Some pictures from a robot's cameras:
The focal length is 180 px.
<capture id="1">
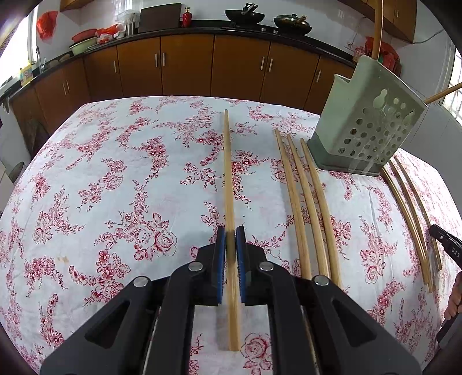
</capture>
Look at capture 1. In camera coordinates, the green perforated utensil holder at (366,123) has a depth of 5 inches.
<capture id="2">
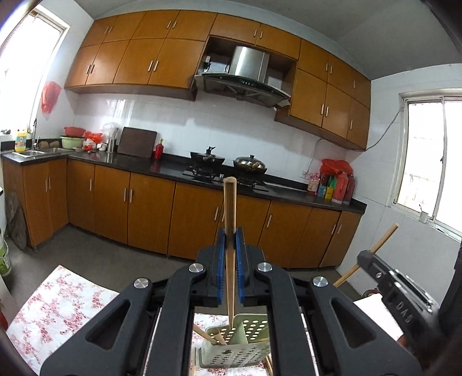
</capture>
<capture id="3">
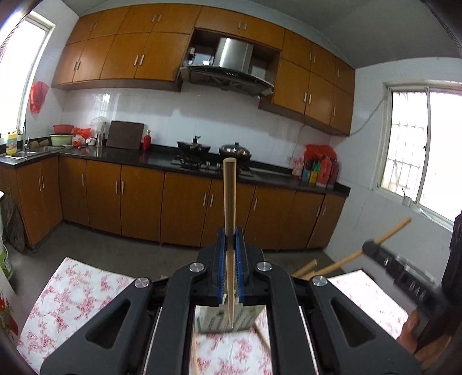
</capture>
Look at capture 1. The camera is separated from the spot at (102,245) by 4 inches.
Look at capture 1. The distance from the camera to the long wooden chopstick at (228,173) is 7 inches.
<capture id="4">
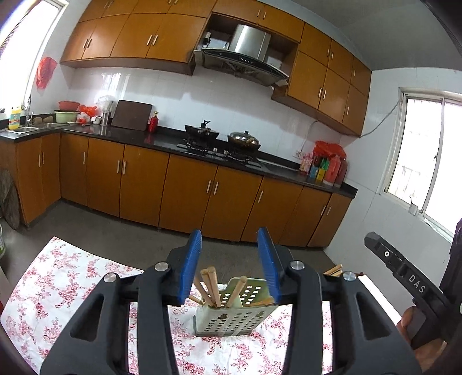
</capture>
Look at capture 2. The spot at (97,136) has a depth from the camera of 61 inches.
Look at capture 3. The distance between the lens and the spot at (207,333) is 12 inches.
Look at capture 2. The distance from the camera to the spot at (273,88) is 52 inches.
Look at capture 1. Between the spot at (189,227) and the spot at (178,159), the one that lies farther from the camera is the spot at (178,159).
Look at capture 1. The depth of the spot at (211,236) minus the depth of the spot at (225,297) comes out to 1 inch.
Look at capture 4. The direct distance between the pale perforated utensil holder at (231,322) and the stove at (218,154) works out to 52 inches.
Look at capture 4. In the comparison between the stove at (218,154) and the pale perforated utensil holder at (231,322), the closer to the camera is the pale perforated utensil holder.
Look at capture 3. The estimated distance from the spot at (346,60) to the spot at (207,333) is 109 inches.
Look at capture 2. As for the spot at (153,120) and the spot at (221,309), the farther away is the spot at (153,120).
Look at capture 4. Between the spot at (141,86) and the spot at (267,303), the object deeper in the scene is the spot at (141,86).
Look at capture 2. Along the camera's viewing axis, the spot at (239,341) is 9 inches out.
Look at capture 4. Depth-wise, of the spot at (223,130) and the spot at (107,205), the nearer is the spot at (107,205).
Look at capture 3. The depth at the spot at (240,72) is 51 inches.
